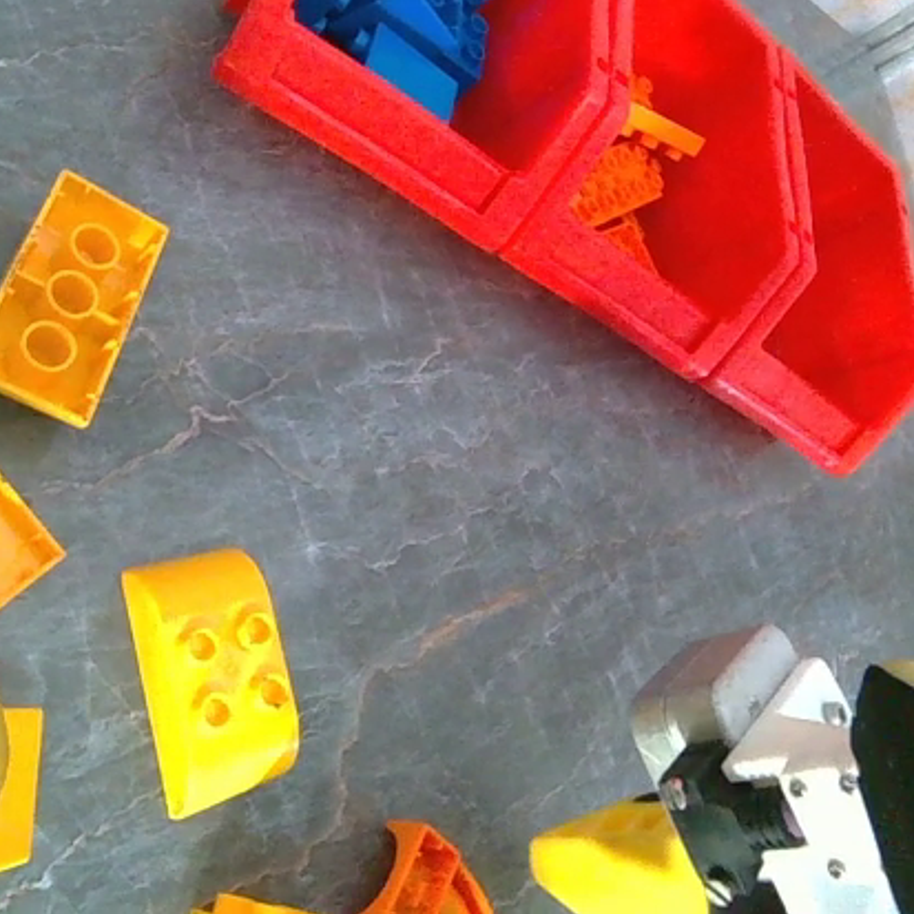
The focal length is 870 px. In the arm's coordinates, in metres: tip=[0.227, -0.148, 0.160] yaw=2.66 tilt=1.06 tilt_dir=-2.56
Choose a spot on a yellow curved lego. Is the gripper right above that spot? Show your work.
Yellow curved lego: pixel (213, 678)
Where the gripper would land: (25, 743)
Error right in the image ~ 0.040 m
Error up in the image ~ 0.016 m
Image right, in the arm's axes = (cos(yaw), sin(yaw)) = (cos(2.66), sin(2.66)) = (-0.886, 0.463)
Image up, in the arm's axes = (-sin(yaw), cos(yaw)) = (-0.463, -0.886)
Move = error right * image right + error up * image up = 0.040 * (-0.886, 0.463) + 0.016 * (-0.463, -0.886) = (-0.043, 0.004) m
New position = tip + move = (0.227, -0.148) + (-0.043, 0.004) = (0.184, -0.144) m
Distance to move = sqrt((-0.043)**2 + 0.004**2) = 0.043 m
Lined up (within 0.02 m)? 0.043 >= 0.02, so no
